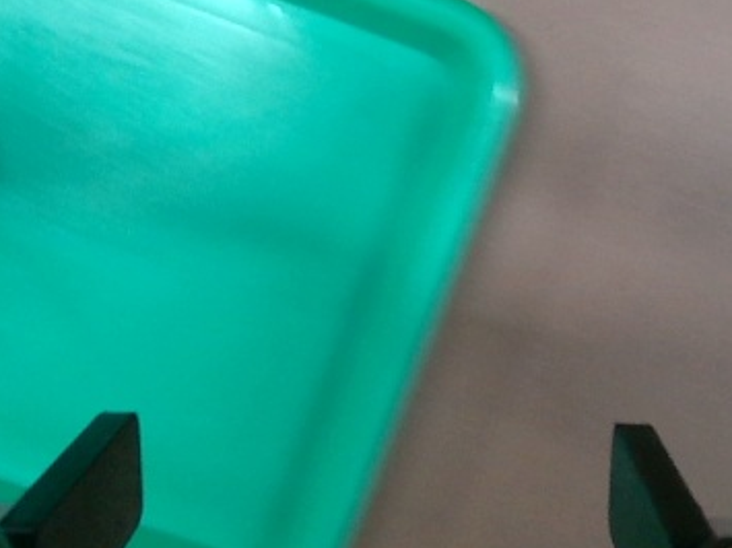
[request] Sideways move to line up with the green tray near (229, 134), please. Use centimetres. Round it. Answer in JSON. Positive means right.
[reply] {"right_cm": -6}
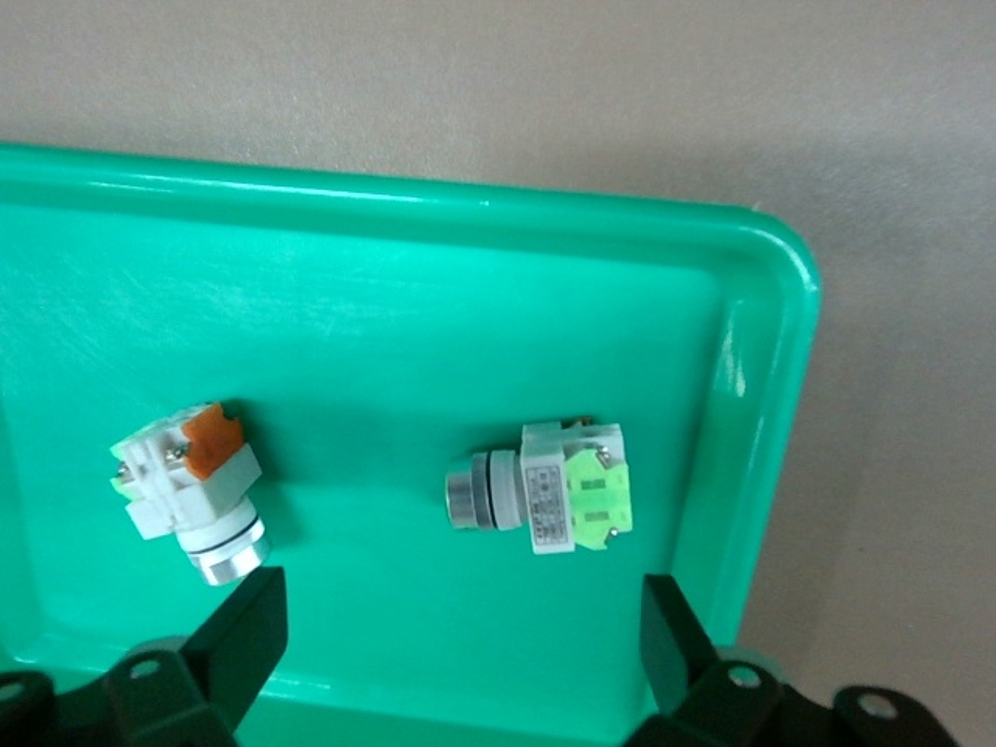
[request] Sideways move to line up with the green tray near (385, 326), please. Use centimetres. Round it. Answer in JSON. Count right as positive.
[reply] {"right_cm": -3}
